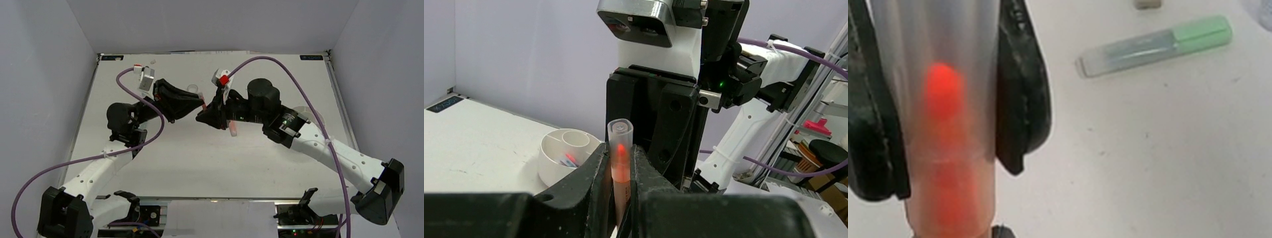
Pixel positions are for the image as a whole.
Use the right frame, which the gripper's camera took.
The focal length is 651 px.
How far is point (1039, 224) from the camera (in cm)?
47.4
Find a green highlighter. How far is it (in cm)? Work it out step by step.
Pixel: (1156, 45)
Edge pixels: (1080, 65), (1231, 27)
Size in pixels = √((1231 - 1080)² + (65 - 27)²) = 156 px
Real size ≈ 12.0 cm
Distance = focal length · real size / size in pixels = 651 · 12.0 / 156 = 50.1 cm
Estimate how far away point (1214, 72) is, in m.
0.504
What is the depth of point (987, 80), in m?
0.072
